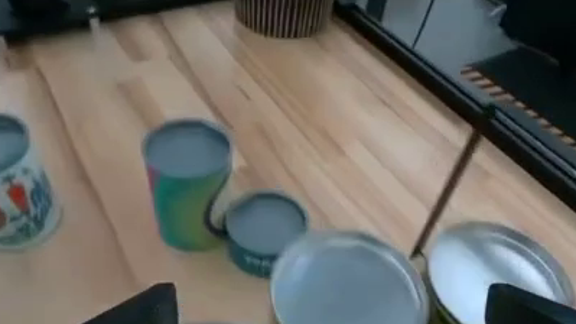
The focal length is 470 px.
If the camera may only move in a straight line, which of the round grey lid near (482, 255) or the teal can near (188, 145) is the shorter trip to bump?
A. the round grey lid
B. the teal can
A

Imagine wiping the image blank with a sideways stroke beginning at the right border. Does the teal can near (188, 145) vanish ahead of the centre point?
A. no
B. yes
A

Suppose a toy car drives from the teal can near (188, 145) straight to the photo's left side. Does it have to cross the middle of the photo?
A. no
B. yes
A

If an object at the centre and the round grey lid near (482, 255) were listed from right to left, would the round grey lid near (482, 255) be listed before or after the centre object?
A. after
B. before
B

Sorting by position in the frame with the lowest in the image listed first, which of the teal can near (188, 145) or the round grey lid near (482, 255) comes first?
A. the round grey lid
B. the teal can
A

